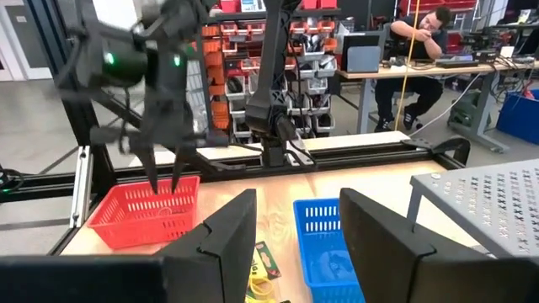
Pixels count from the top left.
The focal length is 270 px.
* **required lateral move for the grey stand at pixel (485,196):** right
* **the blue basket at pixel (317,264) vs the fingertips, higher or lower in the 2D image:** lower
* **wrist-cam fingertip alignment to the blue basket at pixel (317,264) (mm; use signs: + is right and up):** [53, -222]
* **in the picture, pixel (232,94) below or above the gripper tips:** above
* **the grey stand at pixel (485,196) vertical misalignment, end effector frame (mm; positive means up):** -81
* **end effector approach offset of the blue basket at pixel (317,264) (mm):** 201
